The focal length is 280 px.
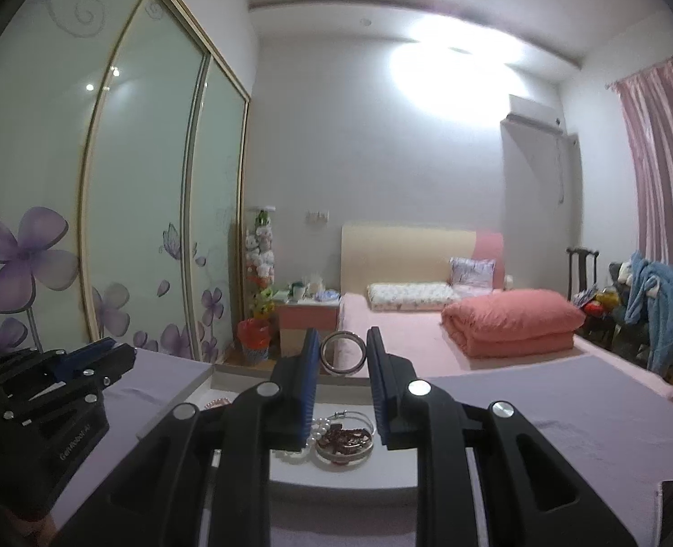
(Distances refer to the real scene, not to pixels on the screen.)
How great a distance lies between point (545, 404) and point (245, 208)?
7.798ft

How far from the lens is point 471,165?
2160 millimetres

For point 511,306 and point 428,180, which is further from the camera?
point 428,180

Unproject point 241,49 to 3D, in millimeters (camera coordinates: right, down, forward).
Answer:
(-823, -1881, 1672)

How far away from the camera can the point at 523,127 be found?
81.63 inches

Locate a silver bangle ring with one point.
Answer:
(343, 353)

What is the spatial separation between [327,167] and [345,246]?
27.18 inches

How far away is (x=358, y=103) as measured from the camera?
6.995 feet

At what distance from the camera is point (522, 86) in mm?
1992

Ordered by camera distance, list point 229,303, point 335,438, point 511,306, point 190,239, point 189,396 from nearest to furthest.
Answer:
1. point 335,438
2. point 189,396
3. point 511,306
4. point 190,239
5. point 229,303

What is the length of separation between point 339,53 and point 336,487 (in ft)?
9.740

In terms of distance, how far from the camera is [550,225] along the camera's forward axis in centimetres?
218.4

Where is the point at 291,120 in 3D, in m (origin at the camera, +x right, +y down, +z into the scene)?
(-0.407, -1.347, 2.171)

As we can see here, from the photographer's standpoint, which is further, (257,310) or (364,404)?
(257,310)

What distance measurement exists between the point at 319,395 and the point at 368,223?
1995 millimetres

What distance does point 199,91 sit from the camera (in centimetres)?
129.8

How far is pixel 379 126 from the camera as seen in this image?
2.154 m

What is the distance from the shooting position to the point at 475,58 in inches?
78.12
